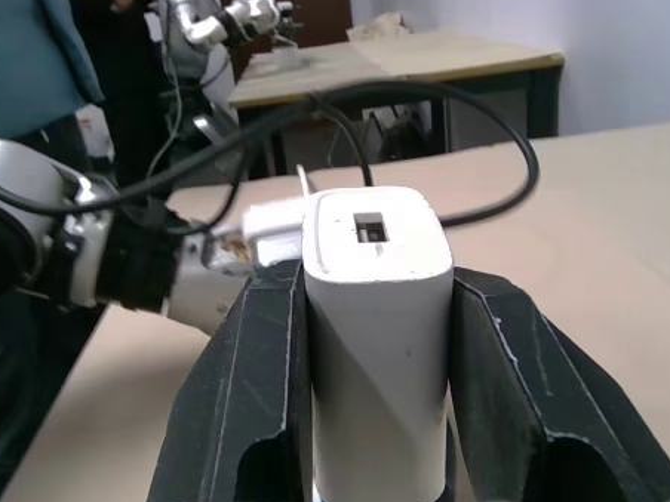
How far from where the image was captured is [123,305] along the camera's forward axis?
0.326 m

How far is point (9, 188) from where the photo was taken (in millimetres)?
287

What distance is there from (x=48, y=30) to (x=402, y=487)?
0.997 meters

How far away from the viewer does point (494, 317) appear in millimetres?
76

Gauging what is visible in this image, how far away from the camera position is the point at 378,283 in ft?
0.273

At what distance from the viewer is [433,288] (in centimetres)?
8.5

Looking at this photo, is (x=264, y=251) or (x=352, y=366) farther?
(x=264, y=251)

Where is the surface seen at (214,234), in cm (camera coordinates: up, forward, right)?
(0.9, 32.9, -6.8)

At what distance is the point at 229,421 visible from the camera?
0.202ft

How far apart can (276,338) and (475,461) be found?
0.031 metres

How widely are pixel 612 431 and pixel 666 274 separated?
0.437m

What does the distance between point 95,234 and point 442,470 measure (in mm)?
250

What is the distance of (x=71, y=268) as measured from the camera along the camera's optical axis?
30.1 centimetres

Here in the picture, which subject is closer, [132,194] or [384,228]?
[384,228]

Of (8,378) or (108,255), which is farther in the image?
(8,378)

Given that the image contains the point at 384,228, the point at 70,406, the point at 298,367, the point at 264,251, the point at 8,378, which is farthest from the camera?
the point at 8,378

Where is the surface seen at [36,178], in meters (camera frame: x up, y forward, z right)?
(0.038, 0.301, -0.157)

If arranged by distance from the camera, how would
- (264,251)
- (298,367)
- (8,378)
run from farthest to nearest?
(8,378)
(264,251)
(298,367)

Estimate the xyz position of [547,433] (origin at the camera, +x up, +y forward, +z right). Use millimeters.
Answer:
(-19, 62, 22)

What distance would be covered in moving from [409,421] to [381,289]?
2.4 cm

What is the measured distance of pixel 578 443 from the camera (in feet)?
0.202

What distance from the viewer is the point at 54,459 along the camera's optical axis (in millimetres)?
330
